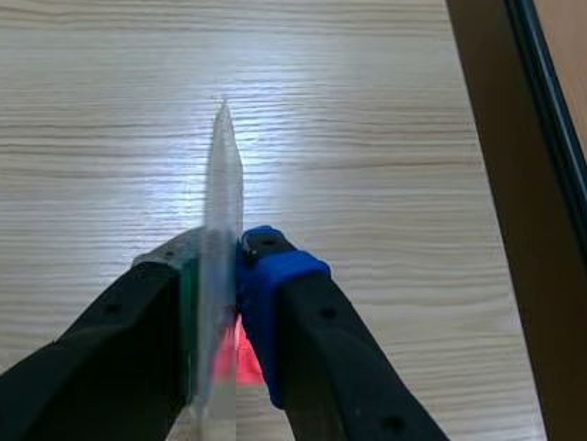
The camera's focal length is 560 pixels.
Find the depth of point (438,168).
0.311 m

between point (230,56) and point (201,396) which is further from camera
point (230,56)

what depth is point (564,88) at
0.349 m

